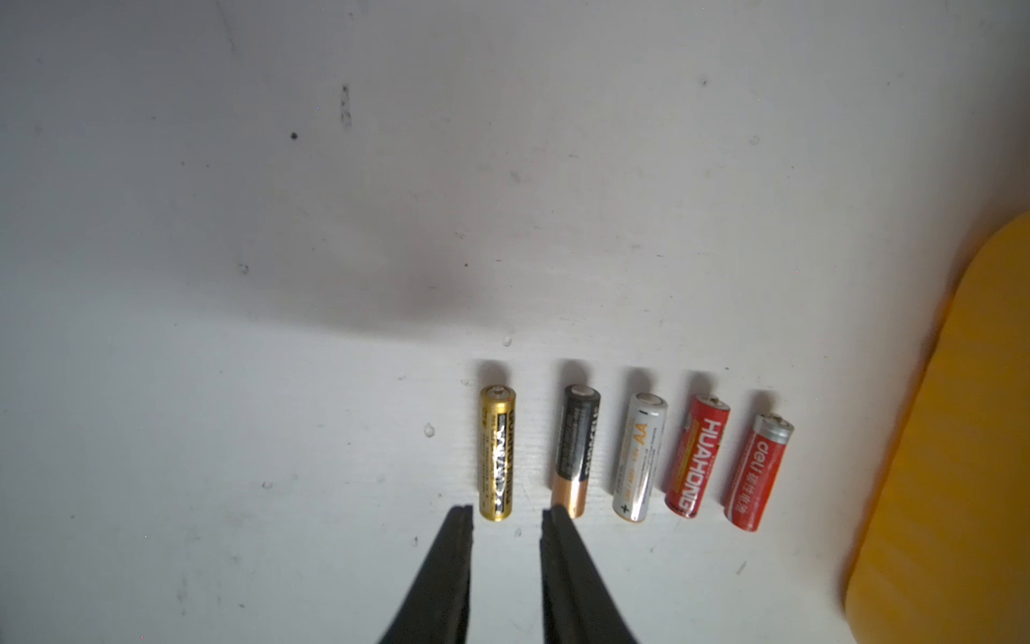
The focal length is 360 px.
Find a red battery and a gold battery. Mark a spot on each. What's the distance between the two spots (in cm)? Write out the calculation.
Red battery: at (710, 412), depth ≈ 14.2 cm
Gold battery: at (495, 396), depth ≈ 13.0 cm
Offset across the image ≈ 8.5 cm
Depth offset = 14.2 − 13.0 = 1.2 cm
Total distance = √(offset across the image² + depth offset²) = √(8.5² + 1.2²) = 8.6 cm
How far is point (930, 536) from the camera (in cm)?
15.2
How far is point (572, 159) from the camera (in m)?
0.126
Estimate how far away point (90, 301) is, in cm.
11.6
